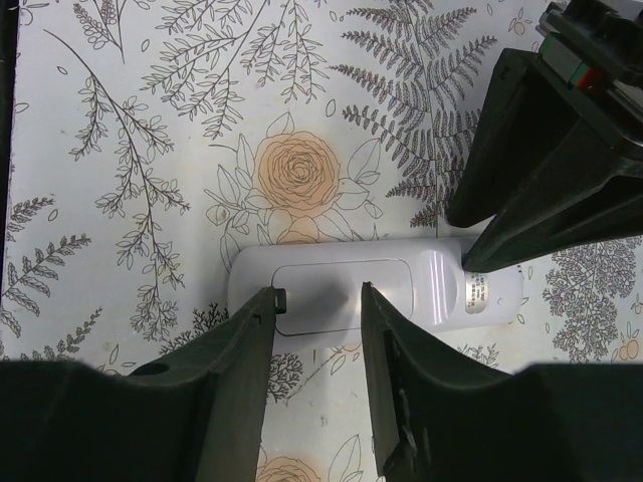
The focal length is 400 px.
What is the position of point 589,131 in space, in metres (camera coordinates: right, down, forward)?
(0.081, -0.035, 0.118)

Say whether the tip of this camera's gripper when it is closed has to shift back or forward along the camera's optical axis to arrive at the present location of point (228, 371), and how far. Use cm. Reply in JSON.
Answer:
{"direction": "back", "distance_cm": 7.4}

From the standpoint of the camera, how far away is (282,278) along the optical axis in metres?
0.159

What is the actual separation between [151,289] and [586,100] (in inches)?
6.61

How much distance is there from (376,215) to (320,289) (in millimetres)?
52

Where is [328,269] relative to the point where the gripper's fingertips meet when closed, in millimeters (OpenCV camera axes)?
(4, -9, 14)

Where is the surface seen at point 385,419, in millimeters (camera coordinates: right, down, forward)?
(14, 40, 90)

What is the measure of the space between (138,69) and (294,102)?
0.068m

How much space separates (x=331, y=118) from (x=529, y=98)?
85mm

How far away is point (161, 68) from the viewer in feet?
0.546

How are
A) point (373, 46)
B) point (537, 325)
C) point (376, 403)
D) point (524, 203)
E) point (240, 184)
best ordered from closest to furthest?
point (376, 403), point (524, 203), point (240, 184), point (373, 46), point (537, 325)

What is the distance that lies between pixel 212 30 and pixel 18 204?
10.7cm

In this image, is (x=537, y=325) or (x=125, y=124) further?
(x=537, y=325)

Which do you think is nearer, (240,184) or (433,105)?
(240,184)

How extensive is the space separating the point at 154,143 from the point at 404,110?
120 millimetres

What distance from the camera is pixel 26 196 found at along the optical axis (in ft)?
0.491

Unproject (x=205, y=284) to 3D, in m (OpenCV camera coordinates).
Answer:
(-0.049, 0.017, 0.167)

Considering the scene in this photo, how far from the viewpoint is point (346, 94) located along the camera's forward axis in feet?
0.625

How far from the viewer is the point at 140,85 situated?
16.4 cm

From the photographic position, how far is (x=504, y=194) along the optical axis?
0.184 meters

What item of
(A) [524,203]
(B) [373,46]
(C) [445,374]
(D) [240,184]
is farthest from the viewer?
(B) [373,46]

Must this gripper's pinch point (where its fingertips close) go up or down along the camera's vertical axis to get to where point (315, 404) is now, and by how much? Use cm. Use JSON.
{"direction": "down", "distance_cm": 5.3}

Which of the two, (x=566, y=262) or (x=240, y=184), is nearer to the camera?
(x=240, y=184)

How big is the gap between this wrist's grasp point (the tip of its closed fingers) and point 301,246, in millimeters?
29

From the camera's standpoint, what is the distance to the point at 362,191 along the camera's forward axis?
0.625ft

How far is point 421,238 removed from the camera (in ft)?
0.625

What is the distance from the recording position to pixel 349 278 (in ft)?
0.541
